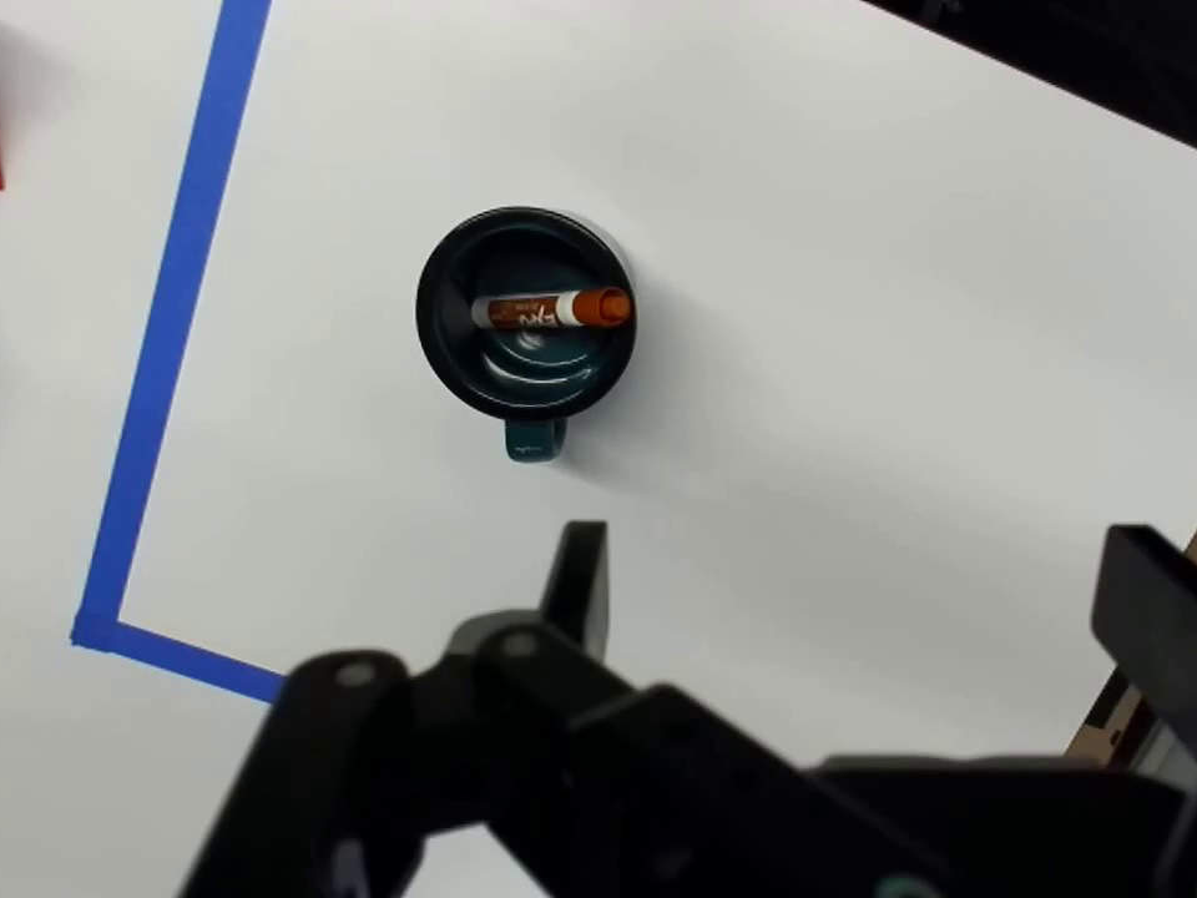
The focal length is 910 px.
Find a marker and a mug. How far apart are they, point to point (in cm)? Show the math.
Marker: pixel (595, 307), depth: about 41.6 cm
Mug: pixel (528, 376), depth: about 49.9 cm
Difference across the image: about 5.0 cm
Depth difference = 49.9 - 41.6 = 8.3 cm
Straight-line distance = sqrt(difference across the image^2 + depth difference^2) = sqrt(5.0^2 + 8.3^2) = 9.7 cm
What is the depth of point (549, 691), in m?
0.106
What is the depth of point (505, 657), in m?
0.112
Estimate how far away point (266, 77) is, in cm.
48.8
